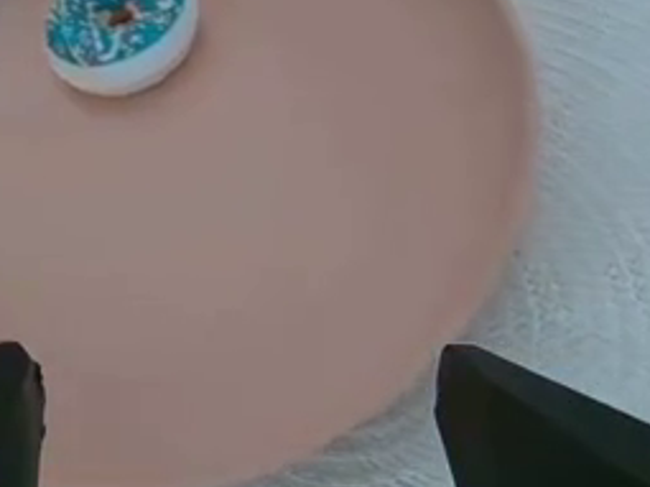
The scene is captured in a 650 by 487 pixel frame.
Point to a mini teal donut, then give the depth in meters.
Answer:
(118,19), 0.241 meters

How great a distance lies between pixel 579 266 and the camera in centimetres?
21.7

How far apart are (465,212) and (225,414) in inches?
3.03

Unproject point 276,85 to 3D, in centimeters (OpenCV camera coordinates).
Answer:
(-1.5, -4.6, 24.2)

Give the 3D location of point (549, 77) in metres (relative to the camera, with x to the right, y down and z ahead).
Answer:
(0.059, -0.045, 0.240)

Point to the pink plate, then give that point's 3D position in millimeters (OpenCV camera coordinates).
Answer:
[187, 205], at (-39, -11, 231)

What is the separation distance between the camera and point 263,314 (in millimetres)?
215

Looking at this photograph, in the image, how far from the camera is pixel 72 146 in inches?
9.55

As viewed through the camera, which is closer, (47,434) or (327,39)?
(47,434)

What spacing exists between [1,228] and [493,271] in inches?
5.43

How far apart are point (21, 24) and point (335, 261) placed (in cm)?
13.4

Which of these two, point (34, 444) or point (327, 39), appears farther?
point (327, 39)

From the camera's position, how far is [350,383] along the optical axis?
0.196 meters

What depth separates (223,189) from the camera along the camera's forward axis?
231mm

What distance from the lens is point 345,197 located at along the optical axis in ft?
0.741

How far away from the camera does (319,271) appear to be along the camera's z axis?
0.713ft

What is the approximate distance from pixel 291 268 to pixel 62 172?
0.255ft

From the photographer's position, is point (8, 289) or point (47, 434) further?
point (8, 289)

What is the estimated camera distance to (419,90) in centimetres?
23.2
